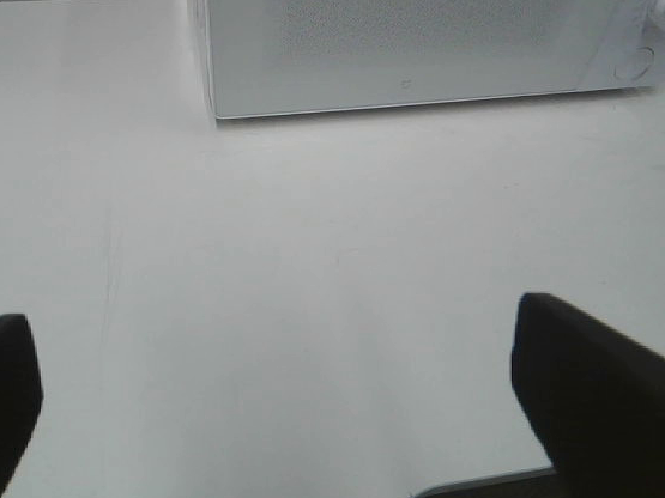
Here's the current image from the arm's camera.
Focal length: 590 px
Query: Say how the jaws should travel, in their own frame, to arrive at the white microwave at (314, 24). Report lengths in millimeters. Answer in a sentence.
Result: To bring the fingertips to the white microwave at (314, 24), the gripper must move 34 mm right, 37 mm up and 388 mm forward.
